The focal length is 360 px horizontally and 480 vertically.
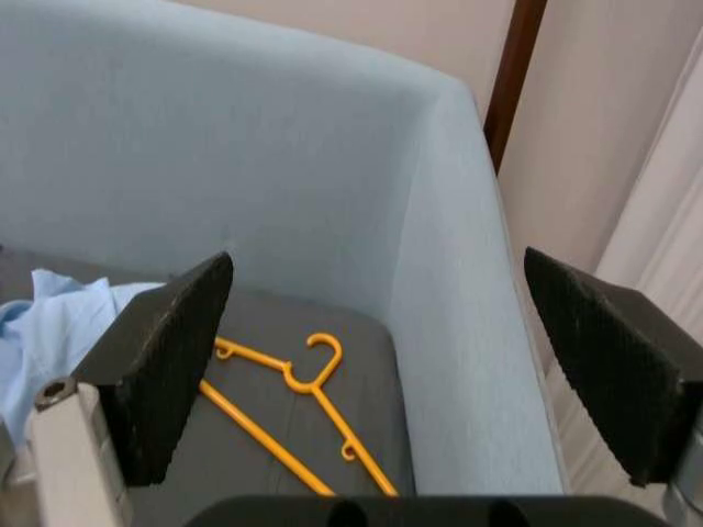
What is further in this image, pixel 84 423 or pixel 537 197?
pixel 537 197

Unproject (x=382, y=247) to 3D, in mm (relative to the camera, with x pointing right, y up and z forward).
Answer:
(68, 26, 704)

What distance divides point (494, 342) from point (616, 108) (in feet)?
2.159

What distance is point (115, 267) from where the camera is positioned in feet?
2.414

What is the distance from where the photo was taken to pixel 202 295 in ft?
0.329

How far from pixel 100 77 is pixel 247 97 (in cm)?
26.1

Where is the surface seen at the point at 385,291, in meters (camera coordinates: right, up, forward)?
(0.075, -0.040, 0.723)

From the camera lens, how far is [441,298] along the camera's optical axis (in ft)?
1.542

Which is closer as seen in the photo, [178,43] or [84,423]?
[84,423]

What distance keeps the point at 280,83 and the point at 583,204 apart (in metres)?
0.737

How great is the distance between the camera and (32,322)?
408mm

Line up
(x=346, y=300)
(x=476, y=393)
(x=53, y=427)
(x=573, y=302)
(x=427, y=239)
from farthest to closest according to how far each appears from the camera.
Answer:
(x=346, y=300)
(x=427, y=239)
(x=476, y=393)
(x=573, y=302)
(x=53, y=427)

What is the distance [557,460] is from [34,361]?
0.542m

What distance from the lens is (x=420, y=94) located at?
2.070ft

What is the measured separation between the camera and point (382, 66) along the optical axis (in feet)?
2.098

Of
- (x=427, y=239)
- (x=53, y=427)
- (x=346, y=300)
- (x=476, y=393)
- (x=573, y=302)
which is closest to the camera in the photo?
(x=53, y=427)

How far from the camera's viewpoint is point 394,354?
644 millimetres

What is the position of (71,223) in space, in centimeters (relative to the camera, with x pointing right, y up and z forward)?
(-55.9, 6.3, 70.8)

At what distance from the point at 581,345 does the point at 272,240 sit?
0.651 m

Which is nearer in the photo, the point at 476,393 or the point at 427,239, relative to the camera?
the point at 476,393

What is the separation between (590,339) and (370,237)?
0.611 m

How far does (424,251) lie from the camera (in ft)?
1.831

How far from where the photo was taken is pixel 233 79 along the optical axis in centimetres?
61.8
